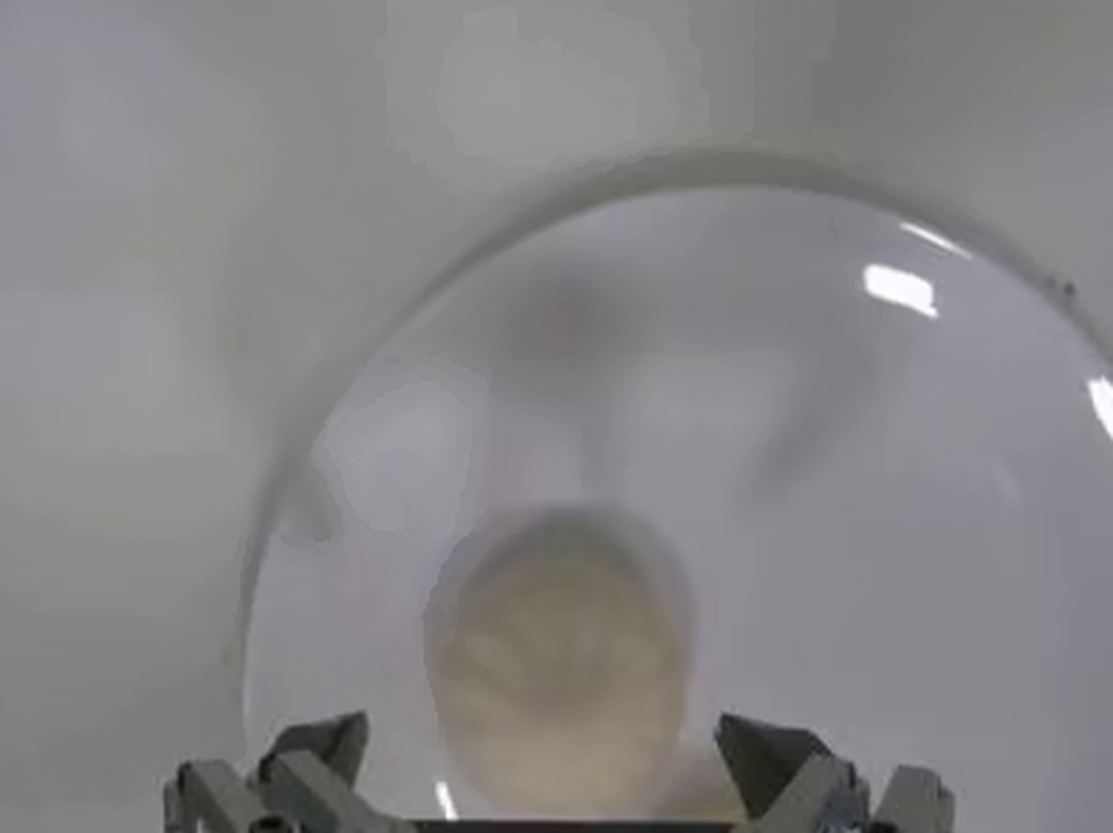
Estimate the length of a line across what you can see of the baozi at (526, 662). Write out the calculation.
Physical span ≈ 8.7 cm
Edge pixels: (425, 662), (687, 662)
Span in the image = 687 − 425 = 262 px
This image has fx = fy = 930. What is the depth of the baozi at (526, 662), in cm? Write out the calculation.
Depth = focal length × physical span / span in the image = 930 × 8.7 / 262 = 30.9 cm
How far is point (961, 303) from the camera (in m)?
0.300
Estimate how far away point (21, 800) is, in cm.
29.6
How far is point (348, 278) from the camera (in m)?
0.303
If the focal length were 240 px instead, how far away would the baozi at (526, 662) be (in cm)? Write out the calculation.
Depth = focal length × physical span / span in the image = 240 × 8.7 / 262 = 8.0 cm
